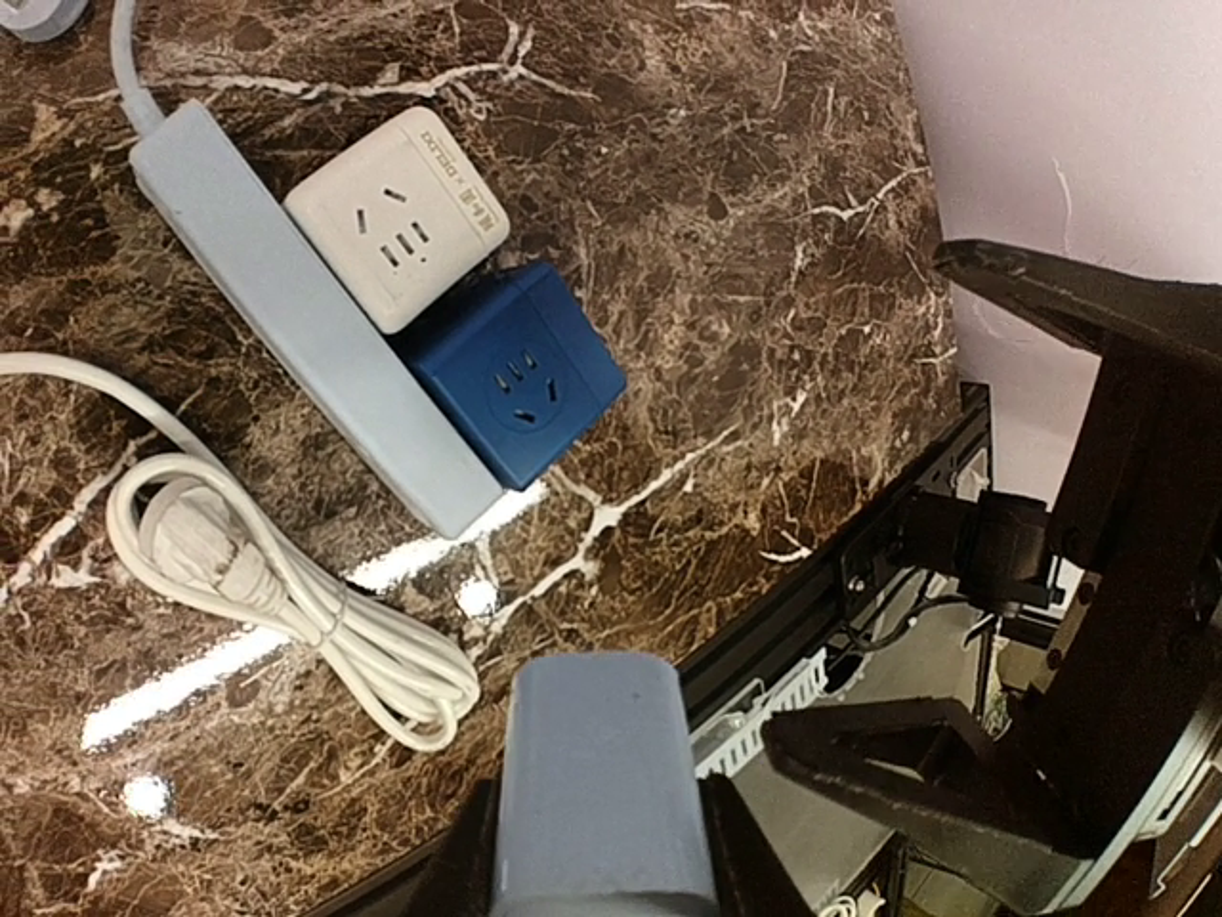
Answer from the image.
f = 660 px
| the blue cube socket aperture needed | 2.4 inches |
